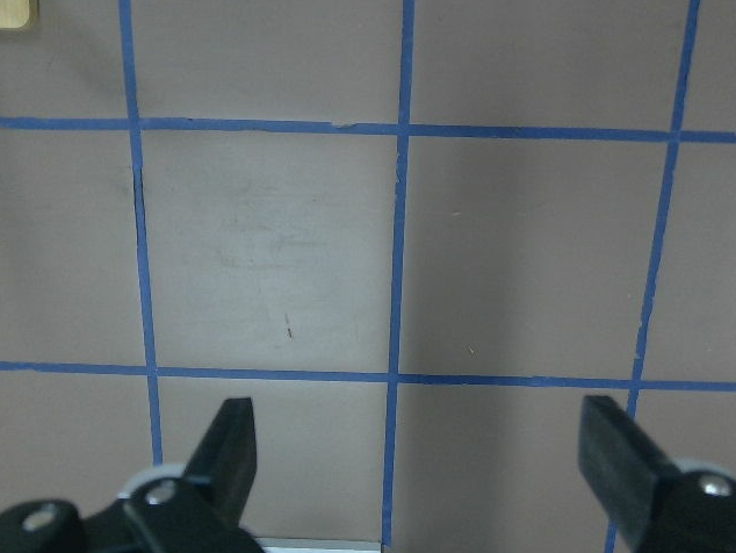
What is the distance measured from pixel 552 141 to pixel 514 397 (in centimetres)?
24.9

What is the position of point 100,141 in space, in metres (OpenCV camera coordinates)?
(-0.239, -0.121, 0.488)

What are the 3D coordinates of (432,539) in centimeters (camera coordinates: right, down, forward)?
(6.9, 28.3, 58.4)

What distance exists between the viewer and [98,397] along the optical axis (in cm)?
55.2

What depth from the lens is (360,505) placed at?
57.5cm

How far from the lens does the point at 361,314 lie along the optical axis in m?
0.52

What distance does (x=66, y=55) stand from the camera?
47.0cm

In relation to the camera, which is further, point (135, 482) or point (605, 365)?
point (135, 482)

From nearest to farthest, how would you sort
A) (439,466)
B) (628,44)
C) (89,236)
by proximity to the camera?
(628,44), (89,236), (439,466)

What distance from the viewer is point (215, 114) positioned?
479 mm

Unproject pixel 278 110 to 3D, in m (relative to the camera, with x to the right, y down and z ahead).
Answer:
(-0.079, -0.145, 0.477)

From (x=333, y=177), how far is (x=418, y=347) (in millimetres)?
182

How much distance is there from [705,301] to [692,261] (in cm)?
4.2

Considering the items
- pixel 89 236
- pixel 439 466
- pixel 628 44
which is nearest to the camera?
pixel 628 44

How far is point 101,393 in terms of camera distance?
21.67 inches

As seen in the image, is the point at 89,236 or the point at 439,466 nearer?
the point at 89,236

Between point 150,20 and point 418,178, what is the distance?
26.5 cm

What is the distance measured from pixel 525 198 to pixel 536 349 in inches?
5.82

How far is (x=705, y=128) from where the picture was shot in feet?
1.54

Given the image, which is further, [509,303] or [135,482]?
[135,482]

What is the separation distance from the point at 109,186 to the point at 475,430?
421mm

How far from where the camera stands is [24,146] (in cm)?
49.1

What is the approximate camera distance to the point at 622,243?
1.632 feet
